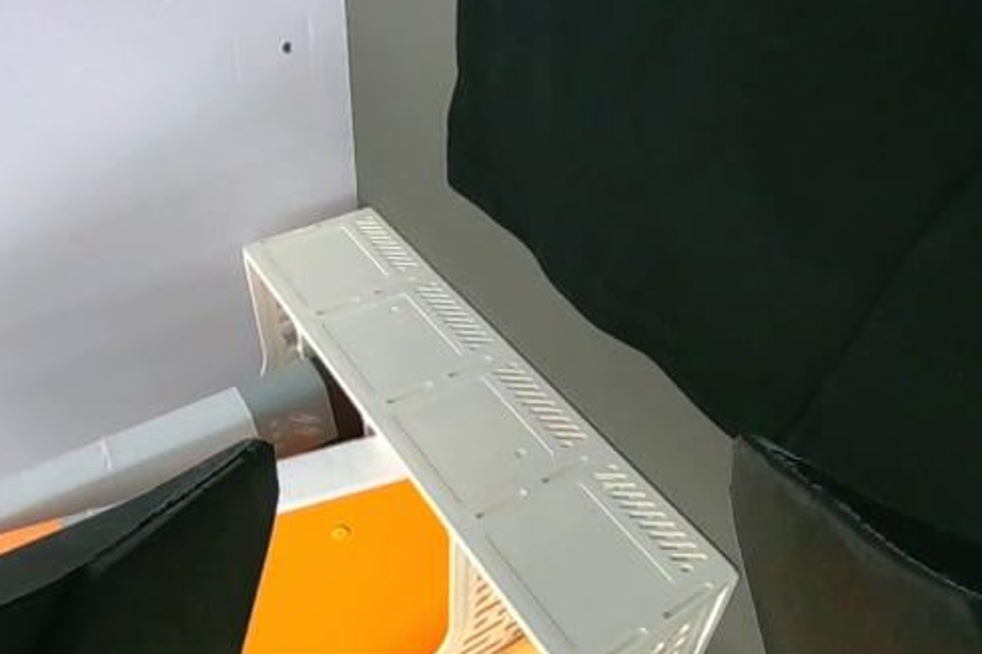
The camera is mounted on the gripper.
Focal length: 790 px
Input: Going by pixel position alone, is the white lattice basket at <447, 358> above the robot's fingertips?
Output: Yes
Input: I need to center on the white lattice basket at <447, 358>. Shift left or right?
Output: Left
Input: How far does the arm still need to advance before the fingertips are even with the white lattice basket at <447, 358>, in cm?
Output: Roughly 18.5 cm
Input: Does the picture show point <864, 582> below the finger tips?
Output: Yes
